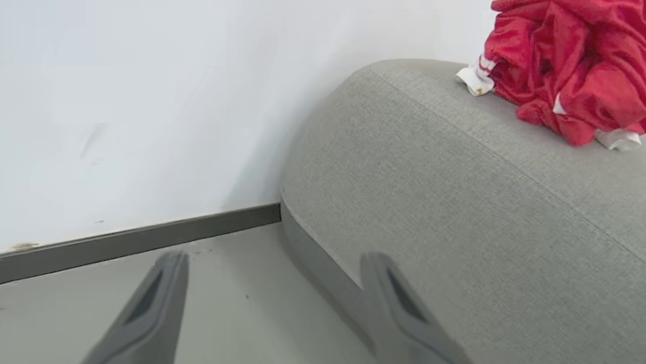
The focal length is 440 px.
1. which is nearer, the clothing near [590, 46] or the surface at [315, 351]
the clothing near [590, 46]
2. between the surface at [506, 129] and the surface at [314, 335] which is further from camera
the surface at [314, 335]
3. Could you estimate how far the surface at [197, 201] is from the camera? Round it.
61 centimetres
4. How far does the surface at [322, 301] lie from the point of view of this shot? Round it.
65 centimetres
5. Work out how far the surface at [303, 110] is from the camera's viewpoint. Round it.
63 centimetres
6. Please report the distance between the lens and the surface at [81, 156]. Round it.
44 centimetres
